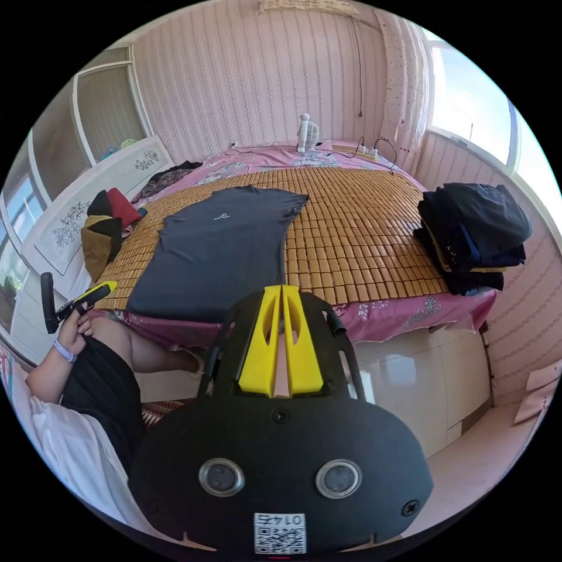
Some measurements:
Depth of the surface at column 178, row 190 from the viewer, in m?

0.797 meters

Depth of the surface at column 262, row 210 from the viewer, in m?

0.493 meters

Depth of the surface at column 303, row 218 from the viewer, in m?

0.450 meters

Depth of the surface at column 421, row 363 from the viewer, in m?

0.605 meters

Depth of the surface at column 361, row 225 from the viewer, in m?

0.413 meters

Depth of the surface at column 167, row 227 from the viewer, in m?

0.519 meters

